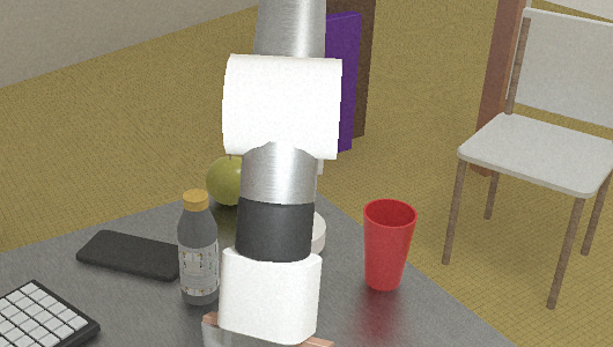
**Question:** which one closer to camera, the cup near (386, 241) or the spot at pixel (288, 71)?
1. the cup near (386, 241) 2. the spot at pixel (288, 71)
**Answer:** 2

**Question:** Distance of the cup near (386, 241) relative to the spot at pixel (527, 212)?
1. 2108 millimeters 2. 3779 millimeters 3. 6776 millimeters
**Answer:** 1

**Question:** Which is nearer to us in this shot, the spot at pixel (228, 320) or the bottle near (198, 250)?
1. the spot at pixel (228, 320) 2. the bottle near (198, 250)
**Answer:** 1

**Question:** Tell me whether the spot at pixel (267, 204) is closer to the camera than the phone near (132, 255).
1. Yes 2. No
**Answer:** 1

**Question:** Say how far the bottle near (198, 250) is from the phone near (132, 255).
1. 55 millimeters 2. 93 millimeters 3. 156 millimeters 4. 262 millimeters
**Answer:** 3

